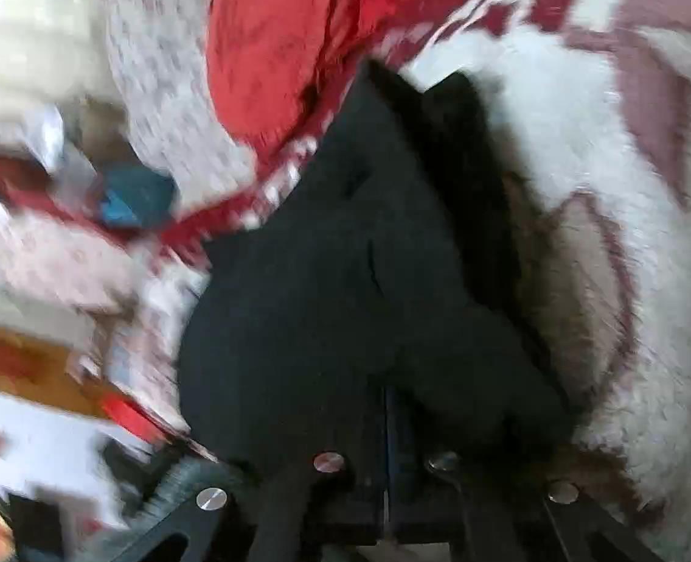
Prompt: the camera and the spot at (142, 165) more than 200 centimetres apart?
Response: No.

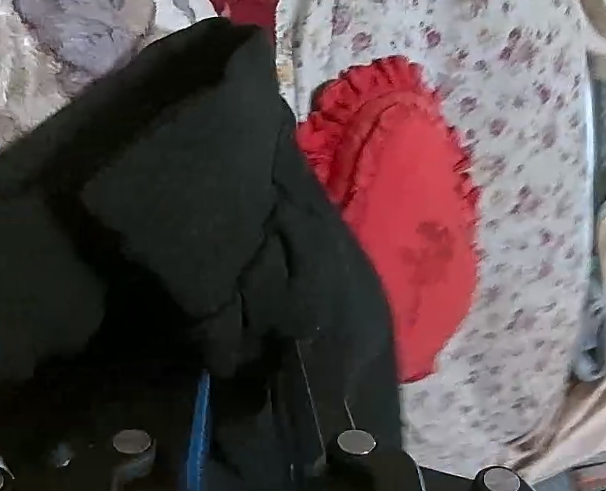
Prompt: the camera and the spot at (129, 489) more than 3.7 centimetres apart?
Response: Yes.

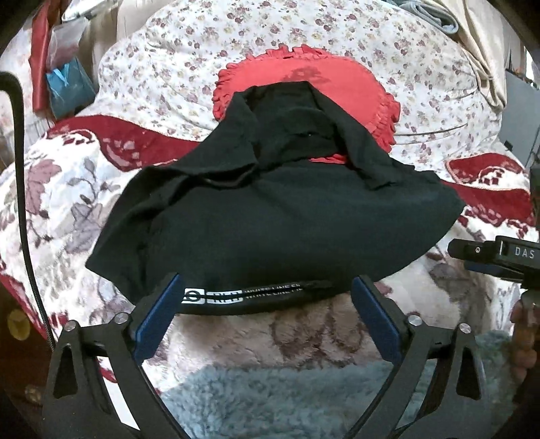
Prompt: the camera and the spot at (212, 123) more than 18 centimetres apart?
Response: Yes.

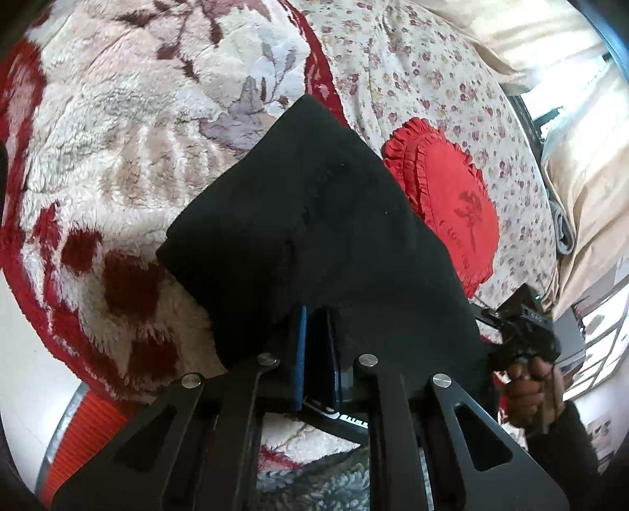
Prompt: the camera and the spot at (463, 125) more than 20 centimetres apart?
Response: Yes.

